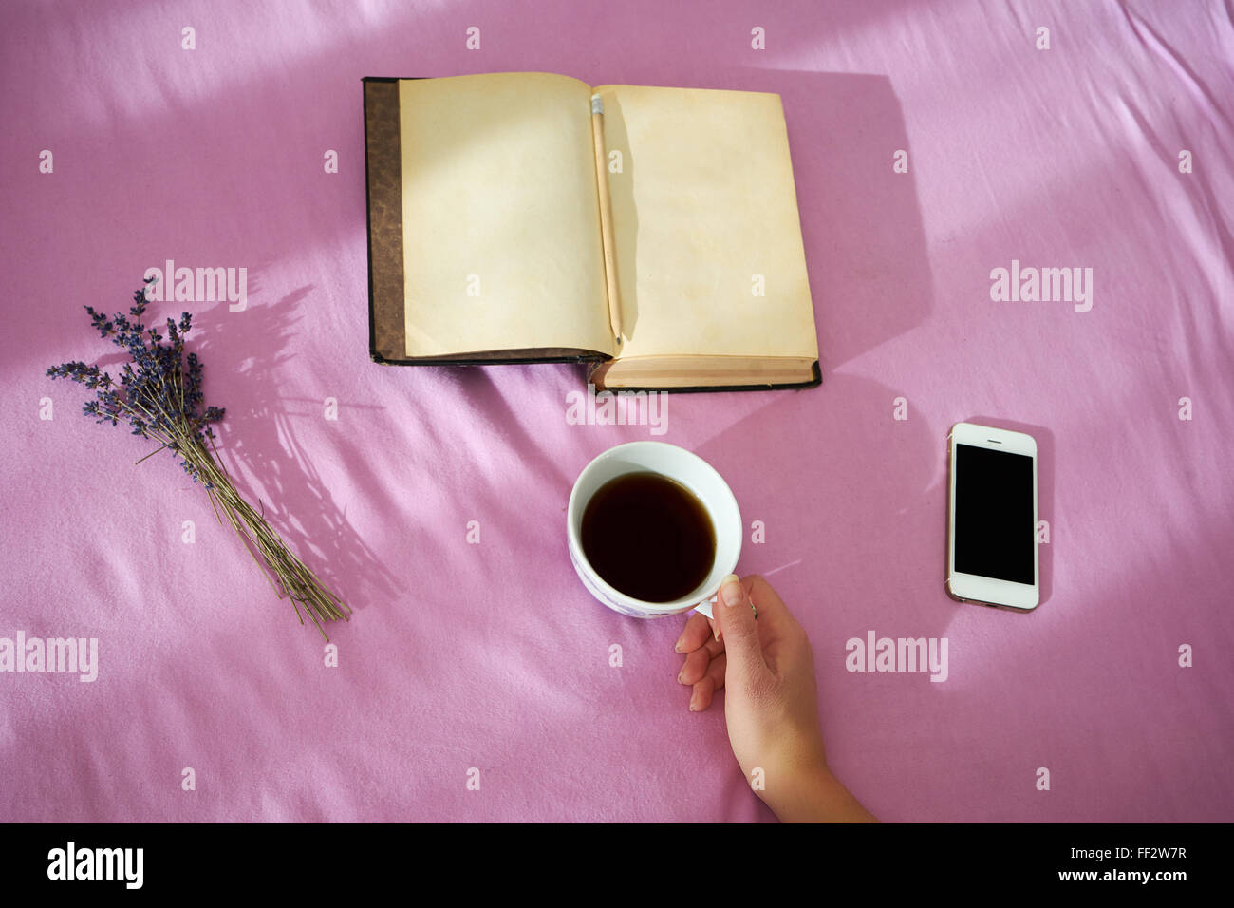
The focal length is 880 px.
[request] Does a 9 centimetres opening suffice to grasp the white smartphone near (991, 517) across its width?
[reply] yes
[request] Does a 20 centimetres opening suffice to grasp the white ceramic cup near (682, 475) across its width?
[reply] yes
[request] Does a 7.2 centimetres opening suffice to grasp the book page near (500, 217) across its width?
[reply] no
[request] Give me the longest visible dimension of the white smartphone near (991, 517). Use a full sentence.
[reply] The actual length of the white smartphone near (991, 517) is close to 12.6 centimetres.
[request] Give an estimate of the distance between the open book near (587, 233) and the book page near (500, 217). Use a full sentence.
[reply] The vector from the open book near (587, 233) to the book page near (500, 217) has a length of 5.7 centimetres.
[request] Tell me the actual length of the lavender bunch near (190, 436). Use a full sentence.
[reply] At full length, the lavender bunch near (190, 436) measures close to 25.5 centimetres.
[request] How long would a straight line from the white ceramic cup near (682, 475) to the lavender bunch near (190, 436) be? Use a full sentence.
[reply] Measured point to point, the white ceramic cup near (682, 475) and the lavender bunch near (190, 436) are 30.8 centimetres apart.
